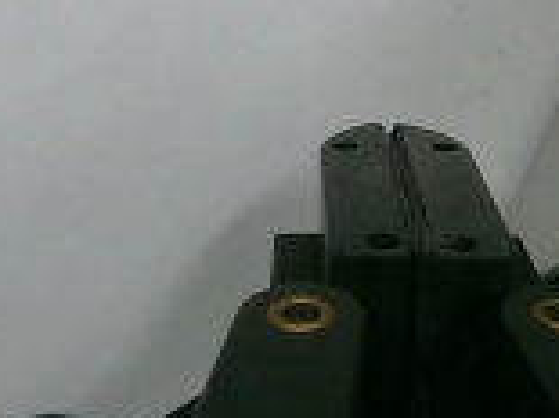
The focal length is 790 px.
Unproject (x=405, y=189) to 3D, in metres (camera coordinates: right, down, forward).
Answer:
(0.015, -0.002, 0.093)

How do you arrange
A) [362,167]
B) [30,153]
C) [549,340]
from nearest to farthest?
[549,340] < [362,167] < [30,153]

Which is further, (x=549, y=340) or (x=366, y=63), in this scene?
(x=366, y=63)

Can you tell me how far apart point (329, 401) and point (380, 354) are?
0.063 feet

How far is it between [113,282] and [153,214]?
0.01 meters

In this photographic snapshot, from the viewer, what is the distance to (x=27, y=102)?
0.13 m

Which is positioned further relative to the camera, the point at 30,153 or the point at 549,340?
the point at 30,153

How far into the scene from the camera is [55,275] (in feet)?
0.37

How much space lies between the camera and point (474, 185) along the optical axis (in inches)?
3.60

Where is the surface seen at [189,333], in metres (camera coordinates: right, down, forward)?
(-0.012, 0.017, 0.111)

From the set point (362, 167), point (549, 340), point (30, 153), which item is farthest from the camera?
point (30, 153)

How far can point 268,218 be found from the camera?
120mm

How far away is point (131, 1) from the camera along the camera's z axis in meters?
0.14

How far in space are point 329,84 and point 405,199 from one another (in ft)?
0.15

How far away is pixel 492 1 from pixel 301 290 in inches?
3.54

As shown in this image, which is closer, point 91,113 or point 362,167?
point 362,167

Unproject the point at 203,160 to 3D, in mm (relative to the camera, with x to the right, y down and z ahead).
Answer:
(-12, -8, 124)

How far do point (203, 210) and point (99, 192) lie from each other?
1.6cm

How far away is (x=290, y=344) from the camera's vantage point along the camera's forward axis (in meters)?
0.07

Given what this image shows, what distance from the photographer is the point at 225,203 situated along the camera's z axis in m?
0.12

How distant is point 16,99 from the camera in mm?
127

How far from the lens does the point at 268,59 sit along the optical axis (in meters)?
0.13

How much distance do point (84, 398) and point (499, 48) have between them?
3.59 inches
